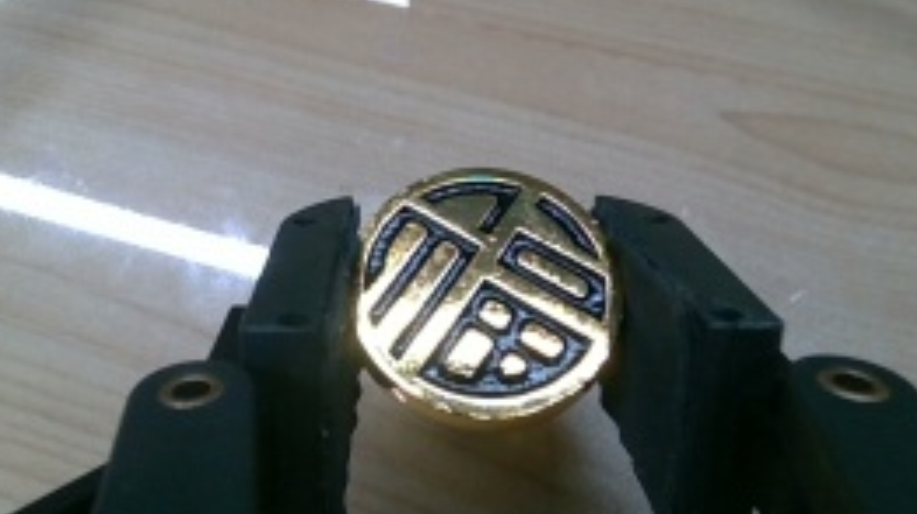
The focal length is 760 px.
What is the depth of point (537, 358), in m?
0.081
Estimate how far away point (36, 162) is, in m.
0.148
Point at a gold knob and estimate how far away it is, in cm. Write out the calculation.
Pixel: (488, 298)
Endpoints: (358, 297), (617, 297)
Size in the image = 617 - 358 = 259 px
Physical size ≈ 2.9 cm
Distance = focal length × physical size / size in the image = 760 × 2.9 / 259 = 8.5 cm
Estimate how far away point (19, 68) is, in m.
0.160
